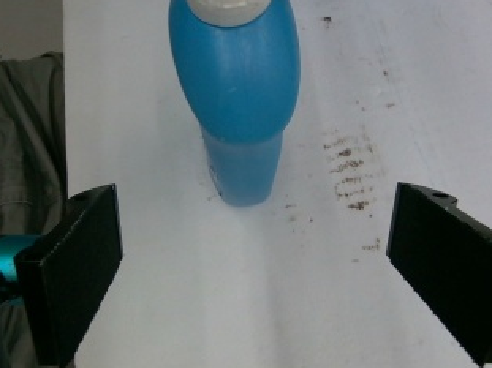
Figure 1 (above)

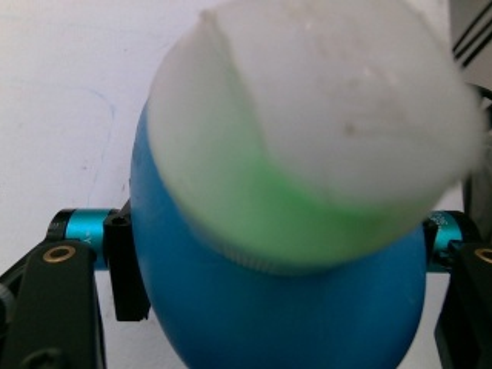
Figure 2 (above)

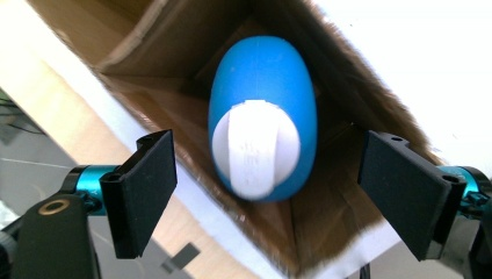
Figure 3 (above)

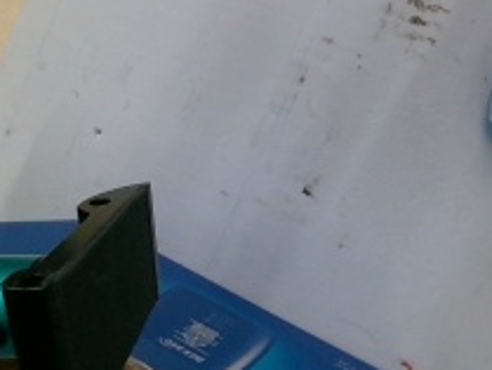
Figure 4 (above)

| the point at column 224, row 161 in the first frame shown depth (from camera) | 181 millimeters |
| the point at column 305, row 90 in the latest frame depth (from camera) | 348 millimeters |
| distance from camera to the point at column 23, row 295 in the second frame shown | 59 millimeters |
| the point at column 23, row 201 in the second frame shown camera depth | 258 millimeters |
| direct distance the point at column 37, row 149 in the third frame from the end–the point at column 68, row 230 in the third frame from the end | 233 millimeters |
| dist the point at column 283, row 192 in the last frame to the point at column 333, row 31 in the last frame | 113 millimeters |
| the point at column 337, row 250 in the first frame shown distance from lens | 275 millimeters |
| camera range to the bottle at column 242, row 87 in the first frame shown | 134 millimeters |
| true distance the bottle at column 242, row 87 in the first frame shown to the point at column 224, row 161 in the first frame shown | 55 millimeters |
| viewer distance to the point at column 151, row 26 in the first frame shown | 332 millimeters |
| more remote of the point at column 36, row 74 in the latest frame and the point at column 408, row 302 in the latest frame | the point at column 36, row 74 in the latest frame |
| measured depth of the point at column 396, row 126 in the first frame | 303 millimeters |
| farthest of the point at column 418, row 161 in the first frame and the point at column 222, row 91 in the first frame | the point at column 418, row 161 in the first frame |
